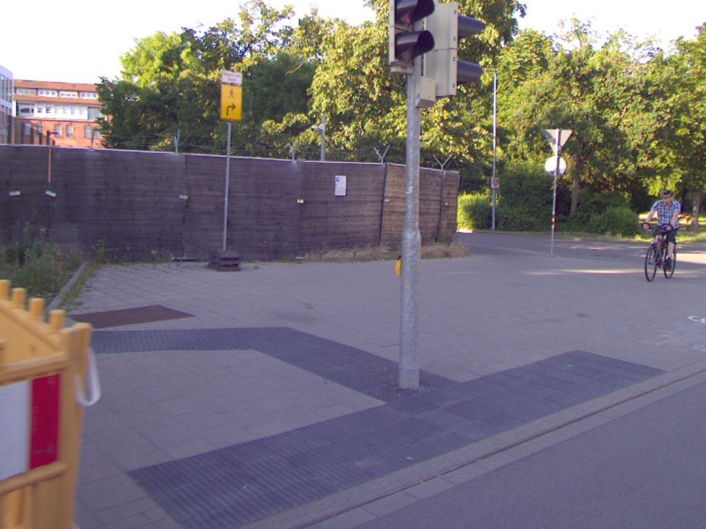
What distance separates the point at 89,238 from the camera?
468 inches

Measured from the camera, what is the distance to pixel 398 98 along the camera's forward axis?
20.6 meters

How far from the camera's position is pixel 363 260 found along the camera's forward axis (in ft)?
46.0

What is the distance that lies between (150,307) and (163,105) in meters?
35.9

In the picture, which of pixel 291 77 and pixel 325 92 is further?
pixel 291 77

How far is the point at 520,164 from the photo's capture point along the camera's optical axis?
3510 centimetres

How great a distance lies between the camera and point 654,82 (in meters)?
31.7

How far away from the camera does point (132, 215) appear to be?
1223 cm

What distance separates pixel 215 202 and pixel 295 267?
85.3 inches

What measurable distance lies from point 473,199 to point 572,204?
18.0 feet

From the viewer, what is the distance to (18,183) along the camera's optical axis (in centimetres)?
1116

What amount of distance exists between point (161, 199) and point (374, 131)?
7163mm

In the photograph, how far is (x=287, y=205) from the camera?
13.7 metres

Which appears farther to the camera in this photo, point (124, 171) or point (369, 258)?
point (369, 258)

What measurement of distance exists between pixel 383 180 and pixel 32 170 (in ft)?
24.8

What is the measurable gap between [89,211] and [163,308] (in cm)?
504

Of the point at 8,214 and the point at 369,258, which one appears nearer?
the point at 8,214

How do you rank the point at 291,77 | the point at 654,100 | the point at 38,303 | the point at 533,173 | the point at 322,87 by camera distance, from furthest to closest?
the point at 533,173 > the point at 654,100 > the point at 291,77 > the point at 322,87 > the point at 38,303

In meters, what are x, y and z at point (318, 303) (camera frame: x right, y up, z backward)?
(-0.47, -0.49, -8.76)

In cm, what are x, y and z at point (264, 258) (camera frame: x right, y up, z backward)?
(-188, 11, -1361)

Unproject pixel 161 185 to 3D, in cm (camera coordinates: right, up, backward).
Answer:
(-378, 150, -1241)

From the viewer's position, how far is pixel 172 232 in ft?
41.4

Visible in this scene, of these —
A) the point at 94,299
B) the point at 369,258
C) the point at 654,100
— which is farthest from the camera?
the point at 654,100
